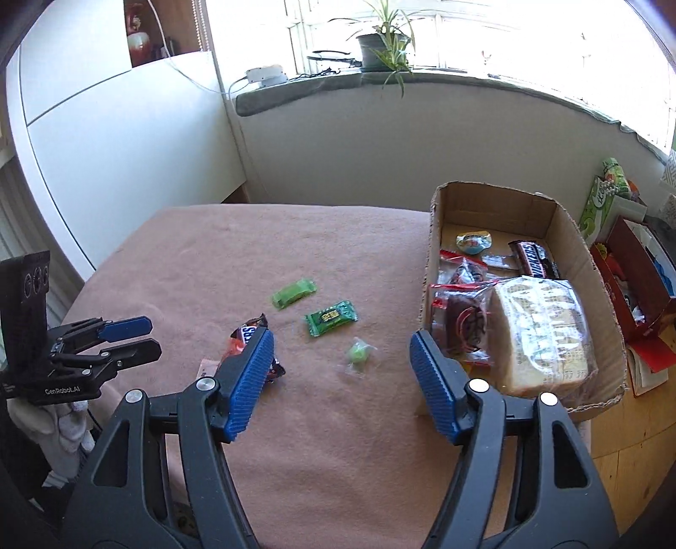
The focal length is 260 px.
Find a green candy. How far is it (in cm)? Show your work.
Position in the image: (322, 321)
Edge pixels: (309, 326), (354, 309)
Size in pixels = √((354 - 309)² + (326 - 309)²) = 48 px
Physical size ≈ 4.7 cm
Depth = focal length × physical size / size in pixels = 260 × 4.7 / 48 = 25.5 cm
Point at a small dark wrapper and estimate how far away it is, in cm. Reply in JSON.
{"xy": [533, 260], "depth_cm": 22.2}
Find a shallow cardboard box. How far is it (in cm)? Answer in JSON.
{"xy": [512, 214], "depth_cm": 28.1}
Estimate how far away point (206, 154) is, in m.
0.68
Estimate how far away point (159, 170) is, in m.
0.53
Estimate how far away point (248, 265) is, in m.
0.33
